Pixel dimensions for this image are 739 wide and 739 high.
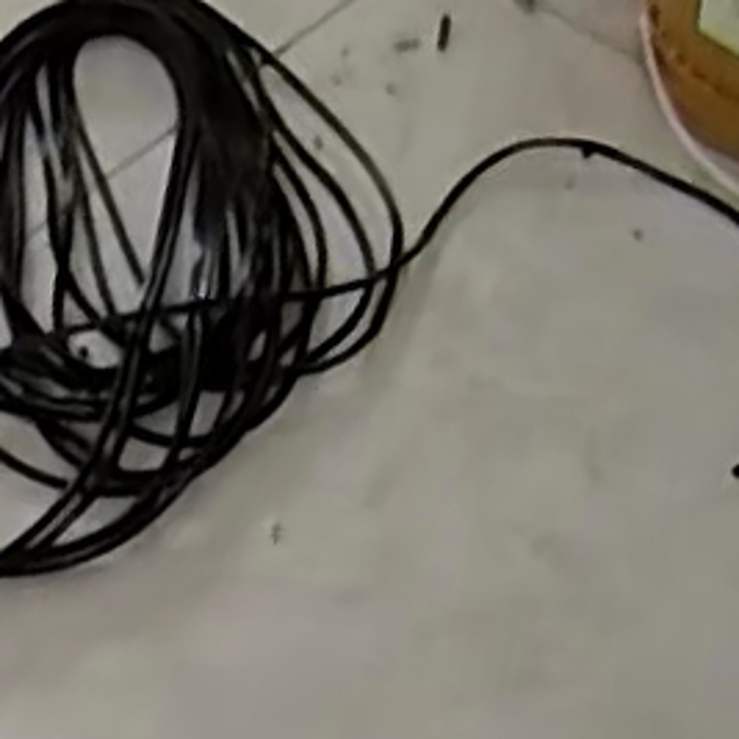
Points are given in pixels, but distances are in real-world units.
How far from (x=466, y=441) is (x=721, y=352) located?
0.713ft

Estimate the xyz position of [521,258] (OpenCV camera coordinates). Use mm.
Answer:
(124, -91, 1354)

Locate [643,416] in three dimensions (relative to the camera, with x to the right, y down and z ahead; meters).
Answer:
(0.214, 0.037, 1.288)

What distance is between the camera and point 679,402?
1293mm

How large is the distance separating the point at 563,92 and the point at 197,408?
447 millimetres

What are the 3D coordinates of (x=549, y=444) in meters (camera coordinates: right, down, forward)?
(0.139, 0.058, 1.280)

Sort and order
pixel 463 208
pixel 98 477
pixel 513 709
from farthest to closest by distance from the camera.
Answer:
1. pixel 463 208
2. pixel 98 477
3. pixel 513 709

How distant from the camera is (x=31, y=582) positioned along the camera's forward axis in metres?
1.249

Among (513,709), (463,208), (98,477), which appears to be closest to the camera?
(513,709)

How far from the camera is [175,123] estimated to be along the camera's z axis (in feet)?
4.938

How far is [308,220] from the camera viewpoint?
4.579ft

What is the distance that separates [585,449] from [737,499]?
0.405 ft

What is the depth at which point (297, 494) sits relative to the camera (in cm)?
128.0

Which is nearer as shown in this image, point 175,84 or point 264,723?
point 264,723

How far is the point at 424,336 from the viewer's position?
4.365 feet

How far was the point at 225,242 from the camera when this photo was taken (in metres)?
1.411

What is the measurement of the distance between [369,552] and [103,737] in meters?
0.233

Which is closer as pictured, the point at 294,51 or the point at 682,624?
the point at 682,624

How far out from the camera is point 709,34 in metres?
1.332

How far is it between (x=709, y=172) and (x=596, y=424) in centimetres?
27.1

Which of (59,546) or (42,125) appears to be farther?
(42,125)

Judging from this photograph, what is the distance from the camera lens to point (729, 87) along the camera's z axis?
1.375m

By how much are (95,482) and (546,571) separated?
344mm
